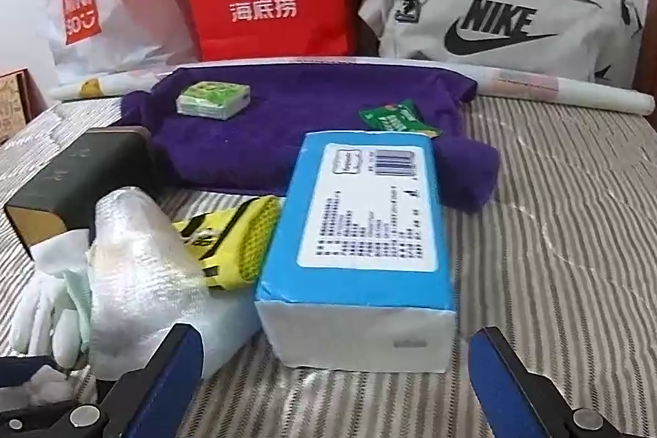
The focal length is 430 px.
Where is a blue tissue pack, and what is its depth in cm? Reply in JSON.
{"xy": [354, 290], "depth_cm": 18.1}
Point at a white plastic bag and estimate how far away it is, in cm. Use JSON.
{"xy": [112, 15], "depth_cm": 49.1}
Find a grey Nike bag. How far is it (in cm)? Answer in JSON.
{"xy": [443, 0], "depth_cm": 45.4}
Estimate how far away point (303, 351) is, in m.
0.20
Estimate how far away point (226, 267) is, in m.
0.20
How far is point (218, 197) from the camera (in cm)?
34.4
